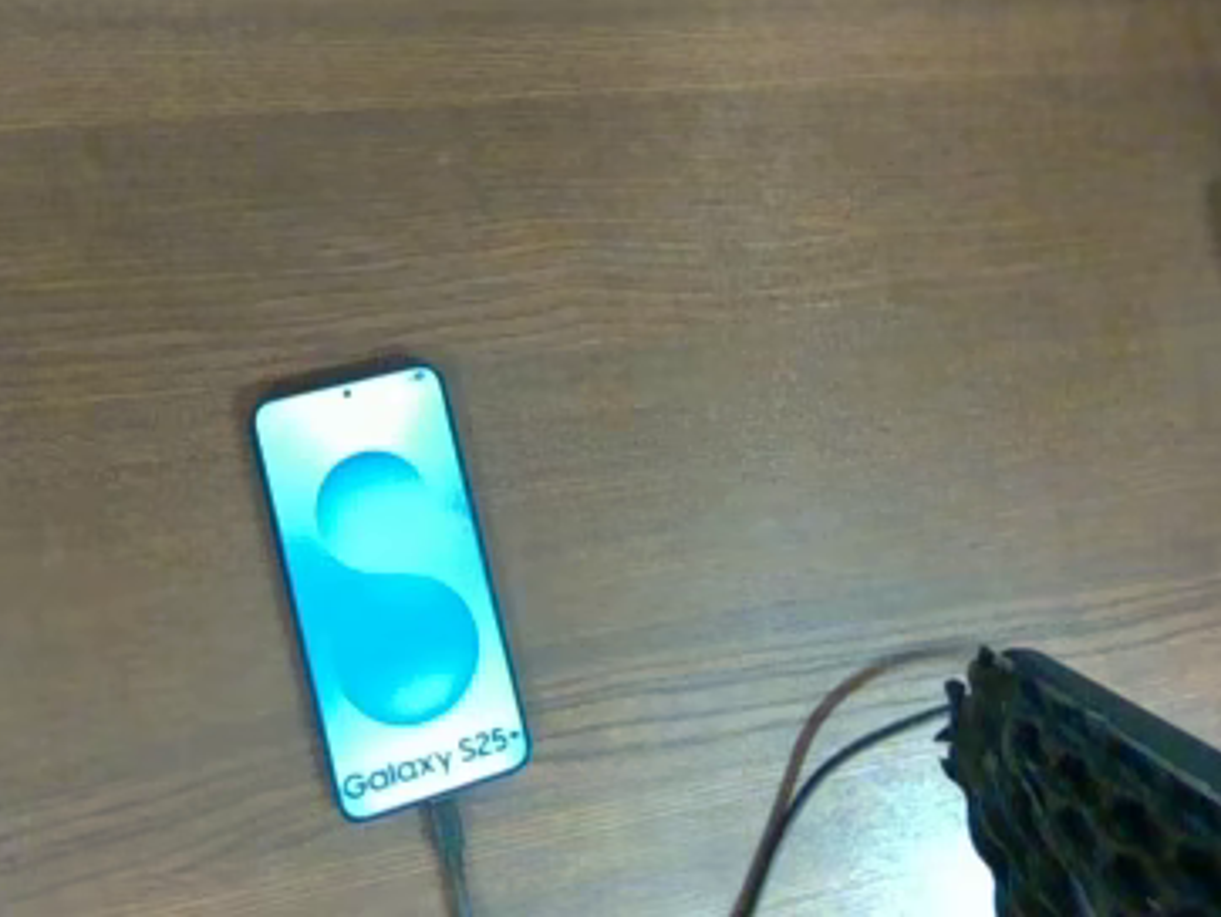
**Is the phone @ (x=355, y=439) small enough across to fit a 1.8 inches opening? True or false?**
false

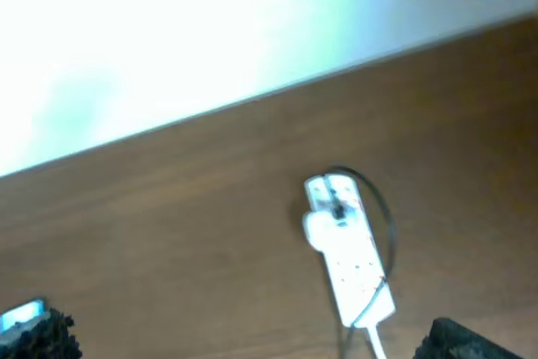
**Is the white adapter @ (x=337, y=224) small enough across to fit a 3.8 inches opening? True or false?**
true

